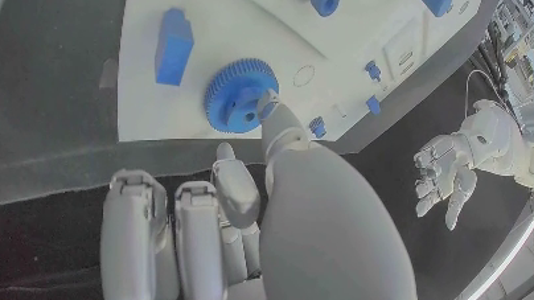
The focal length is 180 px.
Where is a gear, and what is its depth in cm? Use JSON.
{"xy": [241, 95], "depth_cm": 11.7}
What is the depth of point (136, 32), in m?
0.061
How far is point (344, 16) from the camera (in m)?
0.098
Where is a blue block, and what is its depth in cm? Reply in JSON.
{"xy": [172, 48], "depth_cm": 5.8}
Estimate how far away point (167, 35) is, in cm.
5.5
